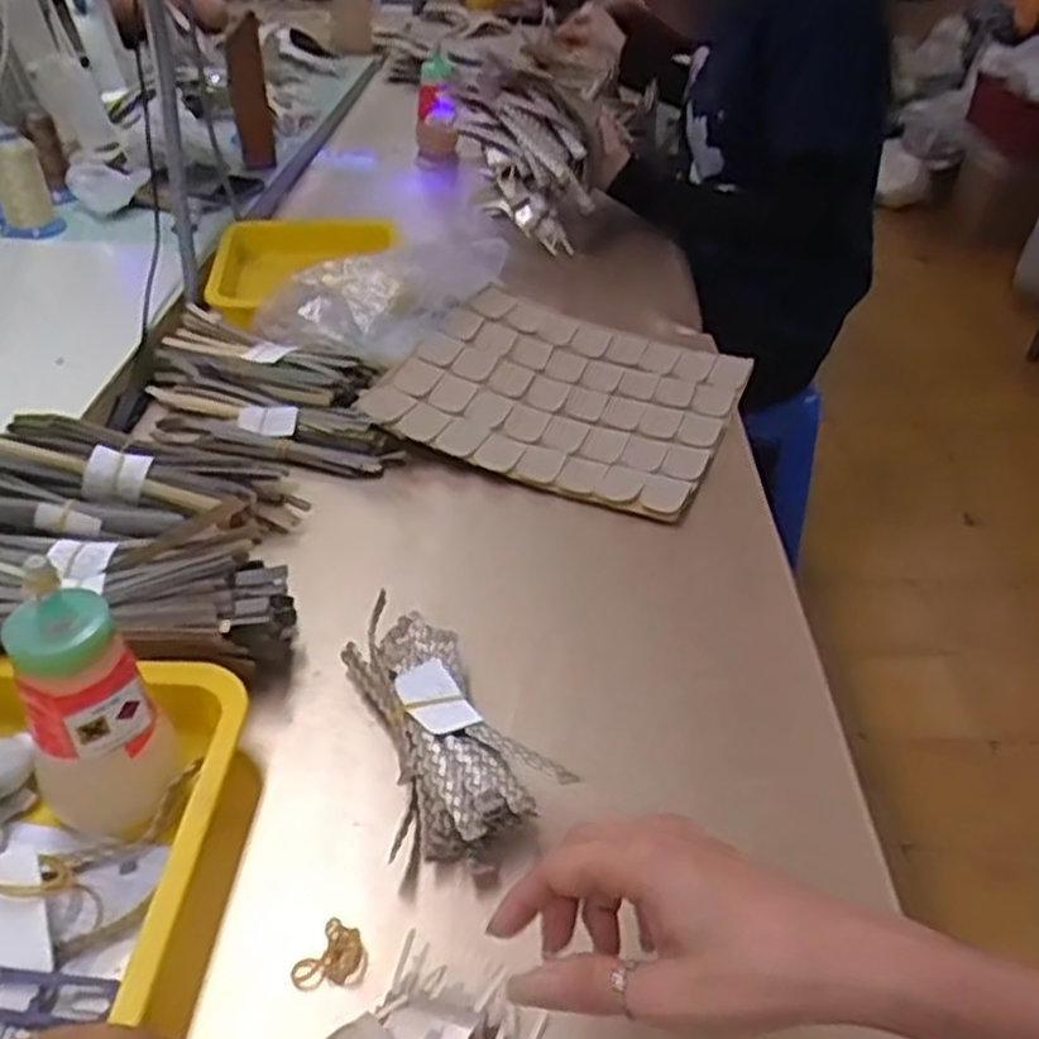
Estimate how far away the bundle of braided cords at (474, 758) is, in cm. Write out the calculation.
Edges: (381, 590), (481, 883)
True size ≈ 17.4 cm
Size in pixels = √((481 − 381)² + (883 − 590)²) = 310 px
Focal length ≈ 930 px
Distance = focal length × true size / size in pixels = 930 × 17.4 / 310 = 52.2 cm
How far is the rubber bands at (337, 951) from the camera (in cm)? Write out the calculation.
Edges: (291, 967), (366, 967)
True size ≈ 3.4 cm
Size in pixels = 366 − 291 = 75 px
Distance = focal length × true size / size in pixels = 930 × 3.4 / 75 = 42.2 cm
